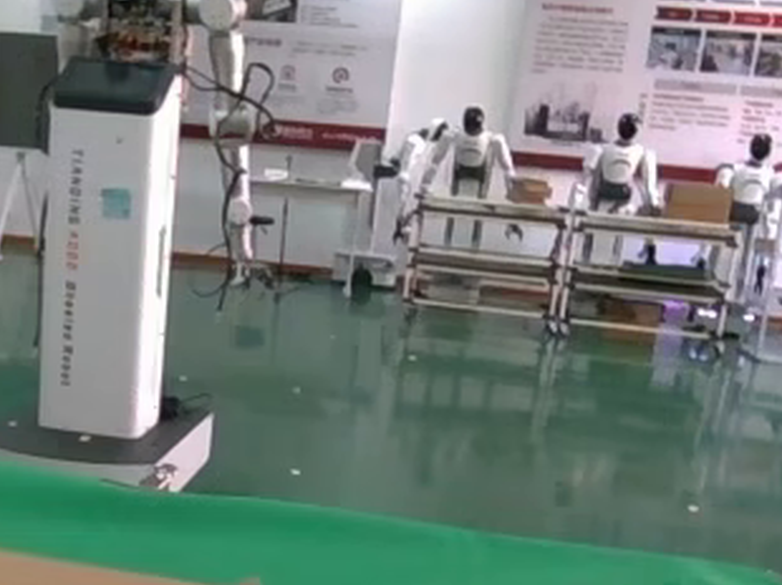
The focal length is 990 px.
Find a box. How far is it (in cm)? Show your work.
Pixel: (694, 200)
Edges: (668, 200), (731, 206)
Size in the image = sqrt((731 - 668)**2 + (206 - 200)**2) = 63 px
Physical size ~ 34.4 cm
Depth = focal length * physical size / size in the image = 990 * 34.4 / 63 = 540.6 cm
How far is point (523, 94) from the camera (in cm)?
627.6
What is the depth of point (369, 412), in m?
4.054
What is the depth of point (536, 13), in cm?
615.1
